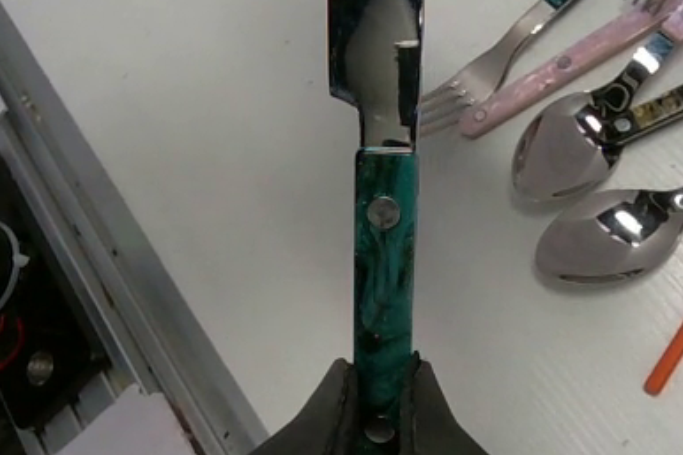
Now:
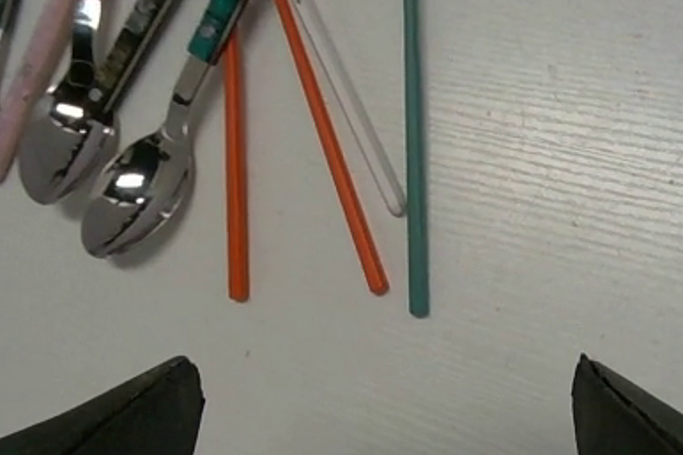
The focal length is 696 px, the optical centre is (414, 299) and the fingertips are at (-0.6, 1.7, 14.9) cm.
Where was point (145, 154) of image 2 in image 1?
[643, 205]
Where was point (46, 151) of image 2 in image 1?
[559, 147]
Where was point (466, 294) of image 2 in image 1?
out of view
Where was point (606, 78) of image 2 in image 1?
out of view
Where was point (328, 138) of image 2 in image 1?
out of view
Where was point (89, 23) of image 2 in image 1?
[650, 56]
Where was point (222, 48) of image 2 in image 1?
out of view
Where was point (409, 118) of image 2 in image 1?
out of view
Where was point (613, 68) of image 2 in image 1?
out of view
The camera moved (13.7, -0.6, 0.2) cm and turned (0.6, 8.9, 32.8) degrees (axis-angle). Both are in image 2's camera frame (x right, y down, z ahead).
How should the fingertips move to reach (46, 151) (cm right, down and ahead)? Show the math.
In image 1: (559, 147)
Lens distortion: small
With the camera's turn undone = (559, 147) rotated by (-0.6, -8.9, -32.8) degrees = (353, 132)
Disparity in x = 353 - 46 = 307 px
Pixels from centre = 353 - 414 = -61 px
Depth = (focal length * move right - pixels from centre * move ahead) / disparity = (696 * 13.7 - (-61) * 0.2) / 307 = (9535.2 - (-12.2)) / 307 = 9547.4 / 307 = 31.1 cm
Right of the camera ~ -16.6 cm
Down from the camera ~ -6.7 cm
Offset = (right, down, depth) - fingertips = (-16.6, -6.7, 31.1) - (-0.6, 1.7, 14.9) = (-16.0, -8.4, 16.2) cm
Between the fingers? no
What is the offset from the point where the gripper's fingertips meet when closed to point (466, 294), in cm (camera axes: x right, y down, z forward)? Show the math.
In image 1: out of view, so can't triangulate
Depth by eye ~ 27.5 cm
Right of the camera = (x - centre x) * depth / focal length = (466 - 414) * 27.5 / 696 = 2.1 cm
Down from the camera = (y - centre y) * depth / focal length = (294 - 299) * 27.5 / 696 = -0.2 cm
Offset = (right, down, depth) - fingertips = (2.1, -0.2, 27.5) - (-0.6, 1.7, 14.9) = (2.7, -1.9, 12.6) cm
Between the fingers? no
